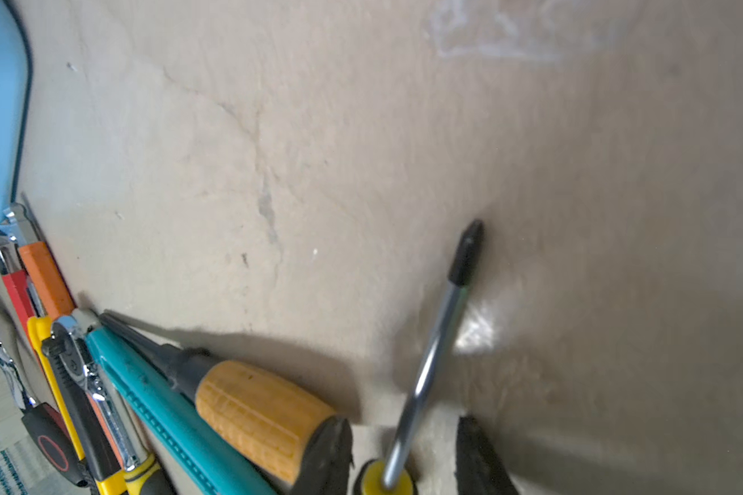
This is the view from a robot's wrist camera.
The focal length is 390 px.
Q1. An arm moving in from the image's right side grabs the first object it reaches horizontally. Which is it, the orange-handled screwdriver seen at column 260, row 416 or the small screwdriver seen at column 434, row 339?
A1. the small screwdriver

Q2. If someone who confuses left with right were asked to point at the object on the left here, which would they point at, the teal knife seen at column 183, row 422 or the small screwdriver seen at column 434, row 339?
A2. the small screwdriver

Q3. A time-of-flight sensor at the camera times light round trips. Which gives the shorter round trip: the teal knife seen at column 183, row 422 or the small screwdriver seen at column 434, row 339?
A3. the small screwdriver

Q4. If the two were slid sideways, each keeping its distance from the camera, until they overlapped in the picture, which of the teal knife seen at column 183, row 422 or the orange-handled screwdriver seen at column 260, row 416 would be on top?
A4. the orange-handled screwdriver

Q5. If objects were handed over in order from the top of the image to the bottom, which of the orange-handled screwdriver seen at column 260, row 416 or the small screwdriver seen at column 434, row 339 would be handed over first?
A5. the small screwdriver

